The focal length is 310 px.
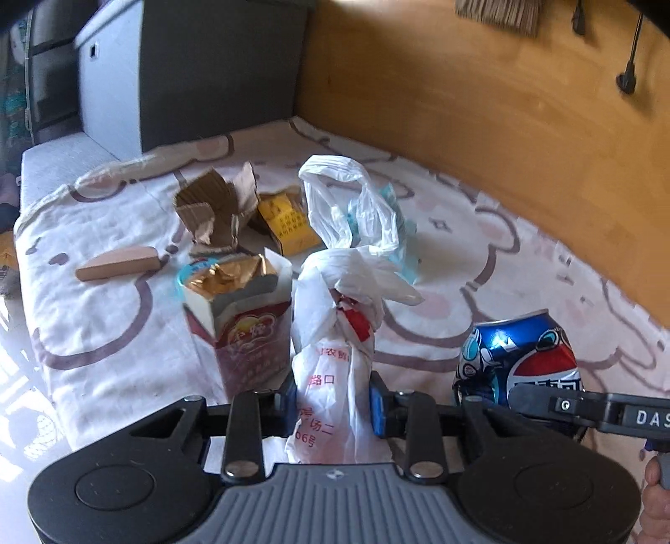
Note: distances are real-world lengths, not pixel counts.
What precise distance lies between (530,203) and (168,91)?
0.61m

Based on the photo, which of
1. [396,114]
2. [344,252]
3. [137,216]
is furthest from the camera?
[396,114]

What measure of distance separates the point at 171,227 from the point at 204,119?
0.915 feet

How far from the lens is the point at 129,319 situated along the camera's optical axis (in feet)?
0.68

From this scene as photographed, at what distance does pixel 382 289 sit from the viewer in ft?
0.52

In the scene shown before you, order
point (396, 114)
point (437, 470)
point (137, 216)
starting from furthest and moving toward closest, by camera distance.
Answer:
1. point (396, 114)
2. point (137, 216)
3. point (437, 470)

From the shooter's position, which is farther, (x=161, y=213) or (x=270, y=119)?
(x=270, y=119)

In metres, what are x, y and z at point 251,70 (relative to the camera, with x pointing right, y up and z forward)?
(-0.152, 0.431, 0.438)

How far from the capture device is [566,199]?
1.234 ft

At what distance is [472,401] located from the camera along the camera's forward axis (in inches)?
3.51

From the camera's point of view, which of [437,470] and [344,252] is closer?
[437,470]

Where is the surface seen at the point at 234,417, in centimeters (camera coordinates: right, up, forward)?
(-2.8, -3.2, 8.1)

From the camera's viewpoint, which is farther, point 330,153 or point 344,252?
point 330,153

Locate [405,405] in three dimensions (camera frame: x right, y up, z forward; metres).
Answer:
(0.023, -0.033, 0.098)

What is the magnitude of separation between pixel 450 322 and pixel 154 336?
0.25 metres

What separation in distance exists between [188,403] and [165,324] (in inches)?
5.93

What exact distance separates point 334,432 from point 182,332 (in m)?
0.15

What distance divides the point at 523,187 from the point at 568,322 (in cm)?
24.5

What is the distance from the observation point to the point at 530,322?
156 mm

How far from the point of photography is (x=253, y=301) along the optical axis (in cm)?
15.2

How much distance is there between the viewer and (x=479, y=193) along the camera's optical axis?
1.530 ft

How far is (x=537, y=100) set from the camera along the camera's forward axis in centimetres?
32.2

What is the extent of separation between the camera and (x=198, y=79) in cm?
37.7
